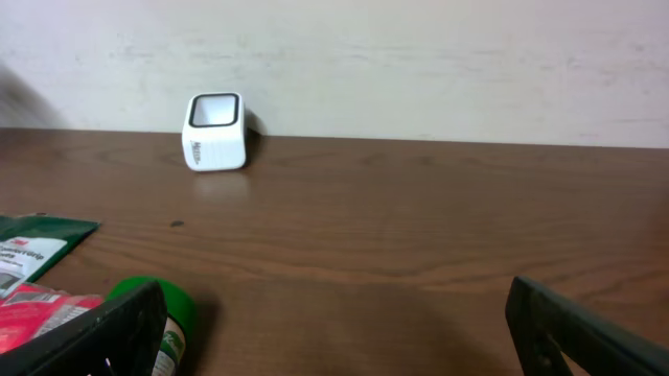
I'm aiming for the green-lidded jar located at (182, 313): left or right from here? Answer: Left.
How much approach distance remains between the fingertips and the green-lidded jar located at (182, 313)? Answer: About 10.6 centimeters, forward only.
